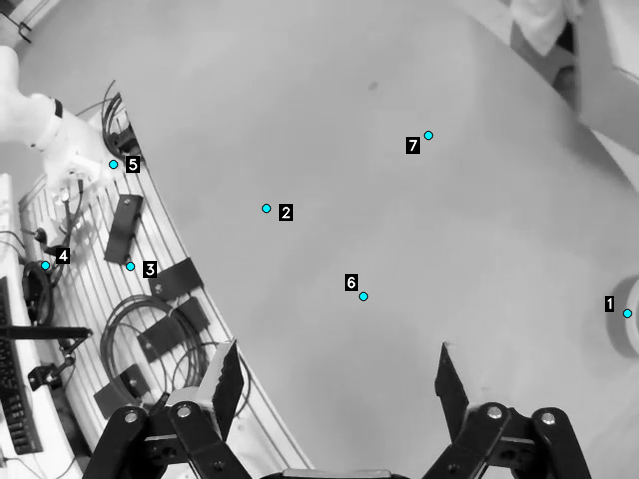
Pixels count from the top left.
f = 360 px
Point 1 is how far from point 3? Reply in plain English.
As the crow flies, point 3 to point 1 is 85.3 centimetres.
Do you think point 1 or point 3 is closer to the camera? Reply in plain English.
Point 1 and point 3 differ in depth, and the closer of them is point 1.
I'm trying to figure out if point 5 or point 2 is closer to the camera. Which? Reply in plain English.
In the depth comparison of point 5 and point 2, the closer one is point 2.
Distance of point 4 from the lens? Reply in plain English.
Point 4 lies at roughly 70.5 centimetres from the camera.
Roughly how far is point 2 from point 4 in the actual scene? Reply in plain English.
The distance from point 2 to point 4 is 65.2 centimetres.
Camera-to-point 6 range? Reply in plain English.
From the viewpoint of this photo, point 6 is 43.4 centimetres away.
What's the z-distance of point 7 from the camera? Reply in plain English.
In camera coordinates, point 7 has a depth of 46.0 centimetres.
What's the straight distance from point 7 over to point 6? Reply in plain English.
distance from point 7 to point 6 is roughly 23.4 centimetres
